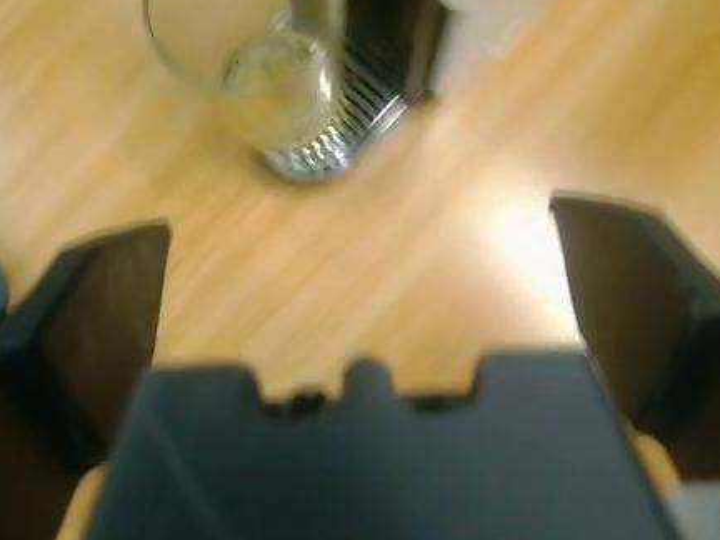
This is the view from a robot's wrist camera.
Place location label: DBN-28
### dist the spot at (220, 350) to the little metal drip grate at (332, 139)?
132 mm

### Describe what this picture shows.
A blurry view past your dark gripper shows a light wooden surface with a clear round glass and a shiny ridged metal piece near the top.

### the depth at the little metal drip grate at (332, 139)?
261 mm

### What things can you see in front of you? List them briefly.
A clear glass, a ridged metal grate, a wooden surface, dark gripper parts

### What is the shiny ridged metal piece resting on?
It is on the light wooden surface.

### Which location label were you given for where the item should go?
The location label is DBN-28.

